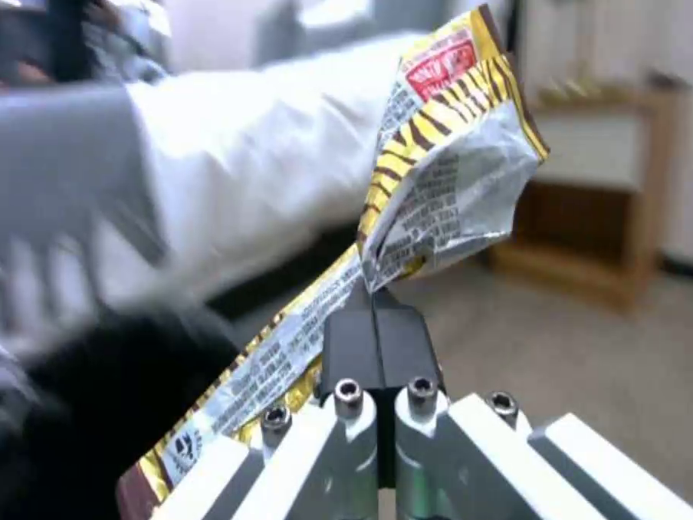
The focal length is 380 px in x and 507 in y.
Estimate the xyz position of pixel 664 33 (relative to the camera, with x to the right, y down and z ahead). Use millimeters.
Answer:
(927, -496, 1104)

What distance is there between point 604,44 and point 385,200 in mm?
1437

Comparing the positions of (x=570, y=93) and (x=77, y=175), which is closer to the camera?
(x=77, y=175)

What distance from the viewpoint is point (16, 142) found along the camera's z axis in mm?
482

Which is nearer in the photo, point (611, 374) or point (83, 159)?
point (83, 159)

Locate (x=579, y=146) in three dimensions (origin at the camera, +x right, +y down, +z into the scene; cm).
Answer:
(63.3, -23.1, 102.5)

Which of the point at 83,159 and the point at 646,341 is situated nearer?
the point at 83,159

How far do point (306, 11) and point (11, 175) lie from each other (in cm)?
167.7

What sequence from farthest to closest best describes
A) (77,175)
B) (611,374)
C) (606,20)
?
(606,20)
(611,374)
(77,175)

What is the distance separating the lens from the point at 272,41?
1.805 meters

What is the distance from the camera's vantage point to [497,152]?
0.142 m

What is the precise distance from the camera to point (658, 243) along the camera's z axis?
1.151 m

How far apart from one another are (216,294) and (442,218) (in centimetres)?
64.8

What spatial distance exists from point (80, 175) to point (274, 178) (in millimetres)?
307

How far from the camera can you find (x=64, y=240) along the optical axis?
1.683 feet

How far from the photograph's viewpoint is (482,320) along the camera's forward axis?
1.095m

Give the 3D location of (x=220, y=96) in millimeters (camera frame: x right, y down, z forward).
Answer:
(-224, -217, 660)

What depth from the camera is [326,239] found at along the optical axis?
88.9cm

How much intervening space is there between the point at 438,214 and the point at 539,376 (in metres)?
0.876

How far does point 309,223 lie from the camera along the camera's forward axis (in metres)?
0.785

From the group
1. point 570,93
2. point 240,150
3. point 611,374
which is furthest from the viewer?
point 570,93

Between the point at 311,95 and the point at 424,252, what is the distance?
27.14 inches

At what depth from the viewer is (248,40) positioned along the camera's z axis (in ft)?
7.240
